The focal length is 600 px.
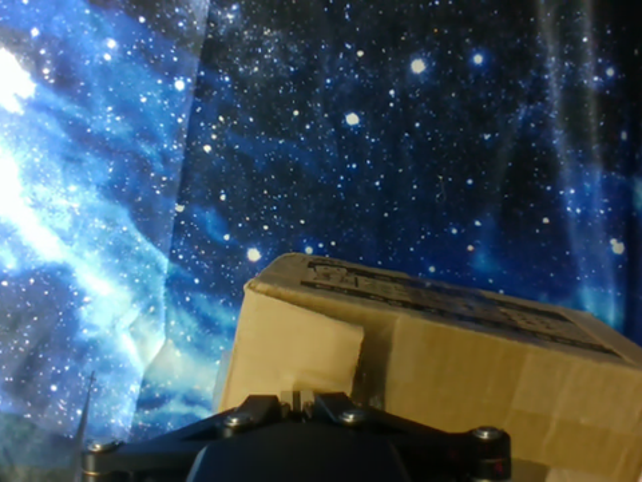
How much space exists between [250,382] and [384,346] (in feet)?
0.20

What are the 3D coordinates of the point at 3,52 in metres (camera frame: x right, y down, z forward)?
(-0.209, -0.123, 0.394)

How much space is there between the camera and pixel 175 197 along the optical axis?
40.0cm

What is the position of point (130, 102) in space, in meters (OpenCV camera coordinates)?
(-0.125, -0.091, 0.394)

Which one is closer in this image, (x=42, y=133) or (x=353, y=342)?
(x=353, y=342)

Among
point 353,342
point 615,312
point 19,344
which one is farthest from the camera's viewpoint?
point 19,344

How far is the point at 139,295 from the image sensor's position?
408mm

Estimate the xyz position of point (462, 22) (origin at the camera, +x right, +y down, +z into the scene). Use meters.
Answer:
(0.089, -0.137, 0.382)

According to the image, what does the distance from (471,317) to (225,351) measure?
18.4cm

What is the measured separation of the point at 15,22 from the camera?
0.39 meters

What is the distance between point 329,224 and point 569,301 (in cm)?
16.3

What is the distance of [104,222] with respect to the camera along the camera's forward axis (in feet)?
1.32

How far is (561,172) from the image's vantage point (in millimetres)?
387

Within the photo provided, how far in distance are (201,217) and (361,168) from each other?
0.11 metres

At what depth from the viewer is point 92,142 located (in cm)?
39.8

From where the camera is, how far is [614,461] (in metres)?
0.27

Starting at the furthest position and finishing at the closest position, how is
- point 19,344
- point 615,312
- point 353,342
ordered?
point 19,344, point 615,312, point 353,342

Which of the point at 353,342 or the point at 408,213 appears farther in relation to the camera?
the point at 408,213

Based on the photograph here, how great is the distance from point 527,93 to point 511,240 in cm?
9.3

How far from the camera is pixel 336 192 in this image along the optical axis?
15.59 inches

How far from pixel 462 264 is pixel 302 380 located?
20.2 centimetres

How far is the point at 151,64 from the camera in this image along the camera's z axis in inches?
15.41

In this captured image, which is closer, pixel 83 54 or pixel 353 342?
pixel 353 342
